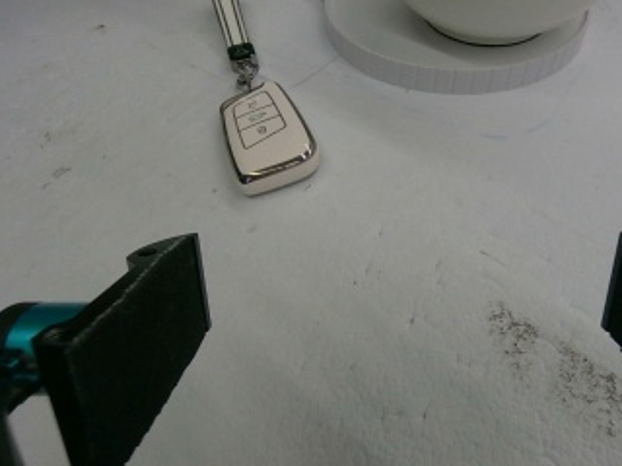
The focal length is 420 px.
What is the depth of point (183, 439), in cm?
13.6
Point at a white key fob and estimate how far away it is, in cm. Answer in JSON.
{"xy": [273, 144], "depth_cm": 19.3}
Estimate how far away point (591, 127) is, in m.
0.21
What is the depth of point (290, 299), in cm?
16.4
